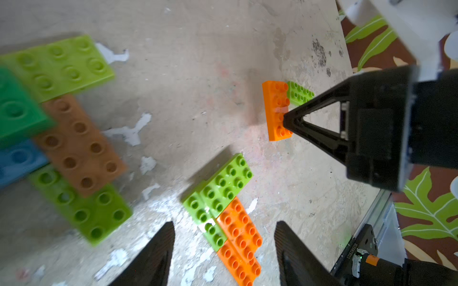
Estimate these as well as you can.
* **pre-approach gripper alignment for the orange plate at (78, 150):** 10.3cm left, 3.2cm up
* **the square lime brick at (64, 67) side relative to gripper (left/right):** left
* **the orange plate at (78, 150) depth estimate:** 11.1cm
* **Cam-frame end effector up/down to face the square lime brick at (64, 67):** up
